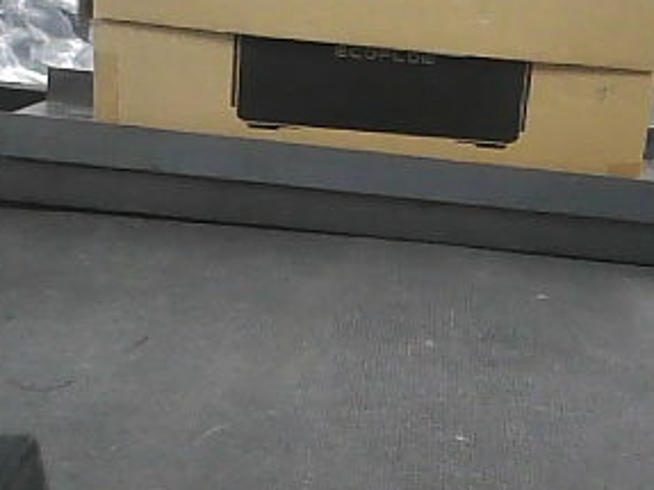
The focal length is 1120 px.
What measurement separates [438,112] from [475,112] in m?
0.03

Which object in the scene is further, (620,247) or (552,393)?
(620,247)

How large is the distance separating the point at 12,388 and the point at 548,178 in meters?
0.44

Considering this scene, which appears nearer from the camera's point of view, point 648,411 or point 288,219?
point 648,411

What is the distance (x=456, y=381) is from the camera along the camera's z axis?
2.458ft

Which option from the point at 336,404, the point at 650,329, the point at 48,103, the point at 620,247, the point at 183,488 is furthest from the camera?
the point at 48,103

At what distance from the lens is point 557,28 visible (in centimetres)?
89.1

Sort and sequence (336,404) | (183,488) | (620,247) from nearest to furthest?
(183,488)
(336,404)
(620,247)

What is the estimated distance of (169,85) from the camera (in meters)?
0.93

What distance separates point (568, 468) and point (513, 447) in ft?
0.12

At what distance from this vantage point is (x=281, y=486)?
2.102 ft

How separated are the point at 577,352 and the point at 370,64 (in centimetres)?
29.1

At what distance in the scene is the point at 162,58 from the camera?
0.92 m

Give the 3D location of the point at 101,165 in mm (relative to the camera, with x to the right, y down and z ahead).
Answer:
(-181, -65, 937)

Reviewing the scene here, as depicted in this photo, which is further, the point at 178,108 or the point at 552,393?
the point at 178,108

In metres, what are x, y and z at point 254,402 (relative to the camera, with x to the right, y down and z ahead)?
(-0.044, 0.097, 0.716)

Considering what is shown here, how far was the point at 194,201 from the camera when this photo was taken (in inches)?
37.40

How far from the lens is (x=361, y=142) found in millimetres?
941

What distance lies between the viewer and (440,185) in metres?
0.92

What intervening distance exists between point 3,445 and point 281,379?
64.0 cm

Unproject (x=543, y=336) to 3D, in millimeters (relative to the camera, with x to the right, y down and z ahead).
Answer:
(157, 67, 814)

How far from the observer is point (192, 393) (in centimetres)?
72.1

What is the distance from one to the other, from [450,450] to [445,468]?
1.9 cm
